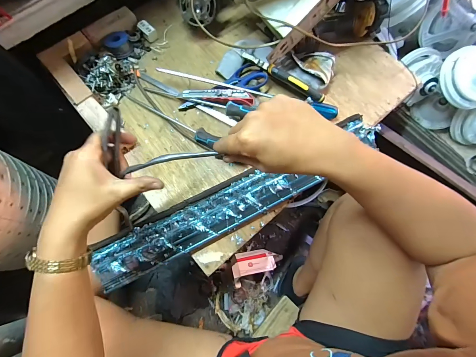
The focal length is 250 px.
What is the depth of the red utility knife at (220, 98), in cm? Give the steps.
Edge pixels: (178, 94), (254, 98)
Physical size across the view ≈ 16.2 cm
Apparent size = √((254 - 178)² + (98 - 94)²) = 76 px
Depth = focal length × physical size / apparent size = 250 × 16.2 / 76 = 53.3 cm
